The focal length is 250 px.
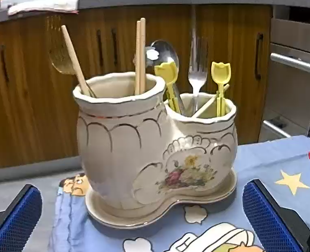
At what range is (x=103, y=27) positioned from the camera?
0.948 metres

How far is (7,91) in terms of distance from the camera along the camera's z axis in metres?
0.906

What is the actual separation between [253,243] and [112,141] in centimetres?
18.4

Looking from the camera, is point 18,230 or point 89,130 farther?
point 89,130

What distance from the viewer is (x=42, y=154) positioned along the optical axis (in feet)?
3.554

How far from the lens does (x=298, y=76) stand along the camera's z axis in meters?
0.609

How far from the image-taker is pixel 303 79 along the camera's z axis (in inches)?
23.41

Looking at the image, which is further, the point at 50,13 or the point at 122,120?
the point at 50,13

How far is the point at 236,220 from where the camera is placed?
10.60 inches

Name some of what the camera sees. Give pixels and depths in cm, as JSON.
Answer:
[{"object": "cream ceramic double utensil holder", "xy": [154, 155], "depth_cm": 21.9}, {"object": "steel fork", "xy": [197, 68], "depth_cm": 30.7}]

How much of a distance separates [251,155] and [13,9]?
36.09 inches

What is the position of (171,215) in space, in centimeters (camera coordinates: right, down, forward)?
(1.9, 10.4, 27.9)

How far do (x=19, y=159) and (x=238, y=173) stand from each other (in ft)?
3.413

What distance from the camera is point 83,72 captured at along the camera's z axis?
0.999 metres

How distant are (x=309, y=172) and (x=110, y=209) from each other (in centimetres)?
29.4

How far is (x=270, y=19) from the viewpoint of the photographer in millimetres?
654

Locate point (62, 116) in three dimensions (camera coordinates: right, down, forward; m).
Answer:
(-0.400, -0.042, 1.044)

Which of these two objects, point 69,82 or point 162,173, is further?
point 69,82
